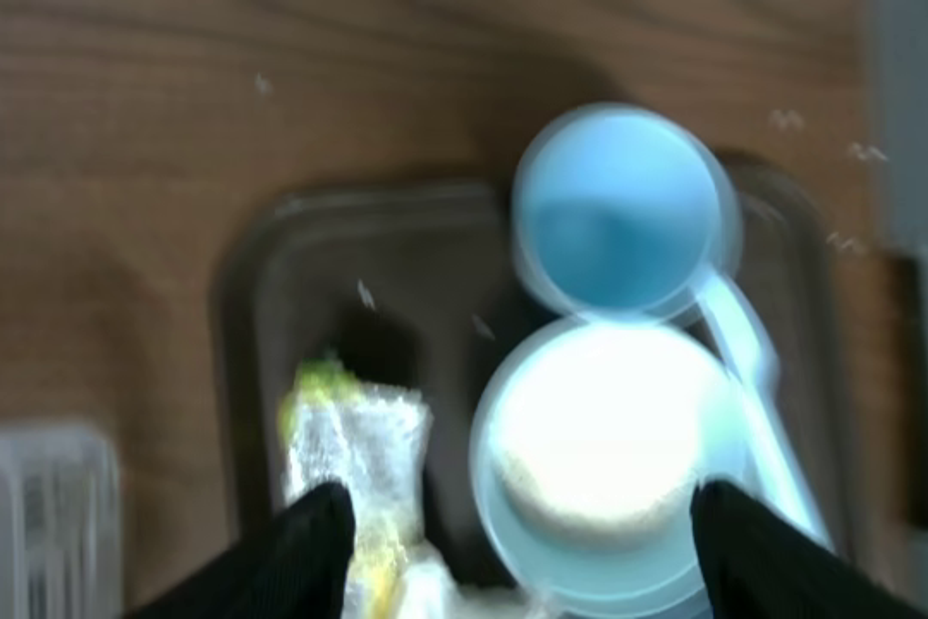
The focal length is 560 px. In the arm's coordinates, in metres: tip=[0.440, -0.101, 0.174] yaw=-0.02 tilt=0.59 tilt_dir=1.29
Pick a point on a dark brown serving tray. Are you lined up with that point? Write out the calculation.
Dark brown serving tray: at (390, 248)
Spot straight below the gripper: (461, 419)
Offset right in the picture ~ -0.036 m
Offset up in the picture ~ 0.080 m
Picture right, in the arm's axes = (cos(yaw), sin(yaw)) = (cos(-0.02), sin(-0.02)) = (1.000, -0.020)
Picture up, in the arm's axes = (-sin(yaw), cos(yaw)) = (0.020, 1.000)
Move = offset right * picture right + offset up * picture up = -0.036 * (1.000, -0.020) + 0.080 * (0.020, 1.000) = (-0.034, 0.081) m
New position = tip + move = (0.440, -0.101) + (-0.034, 0.081) = (0.406, -0.020) m
Length of the move = sqrt((-0.034)**2 + 0.081**2) = 0.088 m
Lined up (within 0.02 m)? 0.088 >= 0.02, so no
